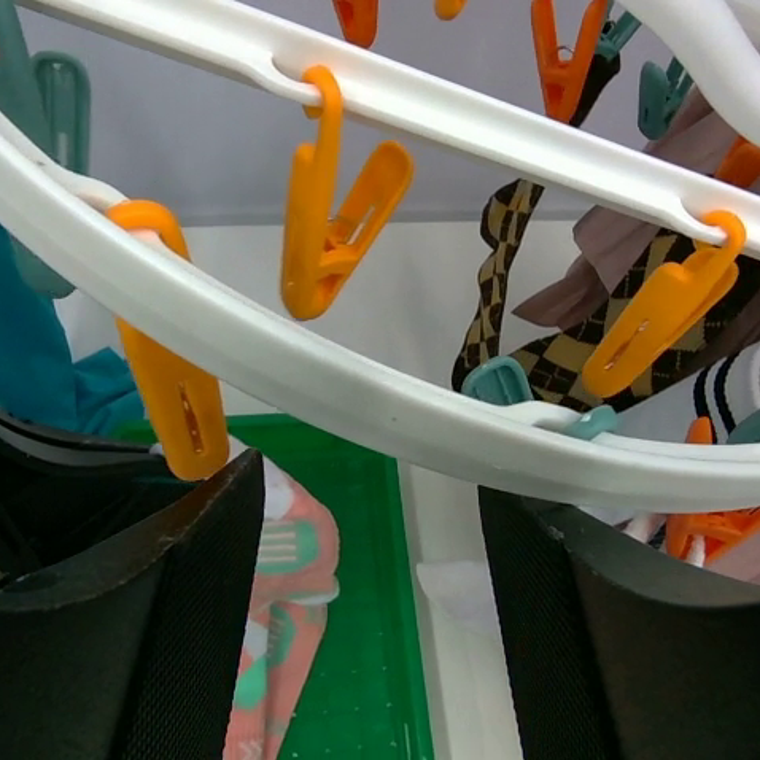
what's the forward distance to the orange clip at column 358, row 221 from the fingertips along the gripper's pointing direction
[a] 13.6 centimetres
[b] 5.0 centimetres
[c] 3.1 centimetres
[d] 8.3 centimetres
b
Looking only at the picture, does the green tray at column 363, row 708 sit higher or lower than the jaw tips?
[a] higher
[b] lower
b
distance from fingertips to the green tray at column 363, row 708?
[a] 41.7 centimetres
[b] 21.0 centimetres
a
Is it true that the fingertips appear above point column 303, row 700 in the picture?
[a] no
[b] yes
b
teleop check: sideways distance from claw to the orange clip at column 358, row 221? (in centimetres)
0.2 centimetres to the left.
